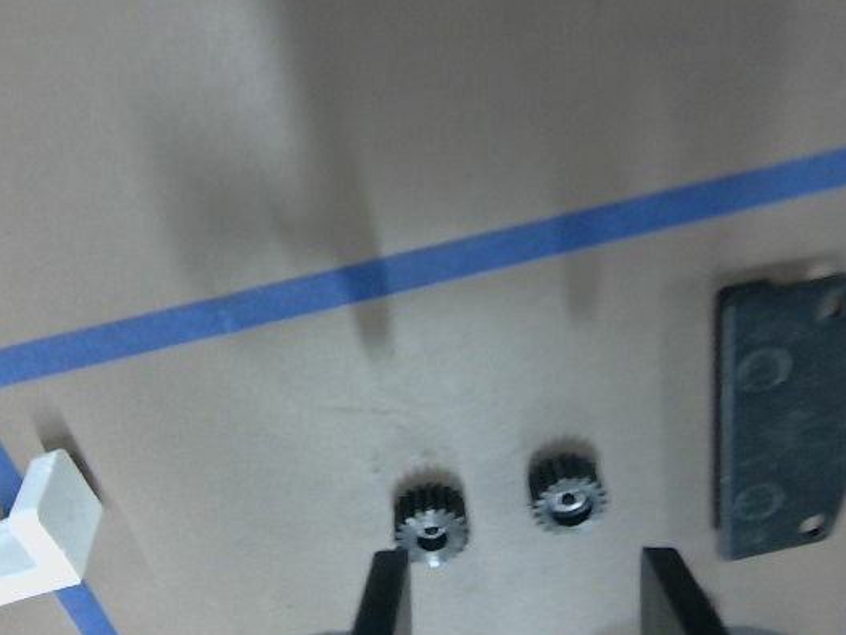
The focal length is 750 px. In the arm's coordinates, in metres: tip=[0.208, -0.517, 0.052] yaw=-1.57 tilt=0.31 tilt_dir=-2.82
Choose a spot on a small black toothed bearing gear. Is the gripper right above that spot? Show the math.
Small black toothed bearing gear: pixel (568, 495)
Where the gripper would land: (491, 449)
Gap right in the picture: about 0.022 m
Gap up in the picture: about -0.015 m
Picture right, in the arm's axes = (cos(yaw), sin(yaw)) = (cos(-1.57), sin(-1.57)) = (0.001, -1.000)
Picture up, in the arm's axes = (-sin(yaw), cos(yaw)) = (1.000, 0.001)
Move = gap right * picture right + gap up * picture up = 0.022 * (0.001, -1.000) + (-0.015) * (1.000, 0.001) = (-0.015, -0.022) m
New position = tip + move = (0.208, -0.517) + (-0.015, -0.022) = (0.193, -0.539) m
Length of the move = sqrt((-0.015)^2 + (-0.022)^2) = 0.027 m
Lined up (within 0.02 m)? 0.027 >= 0.02, so no
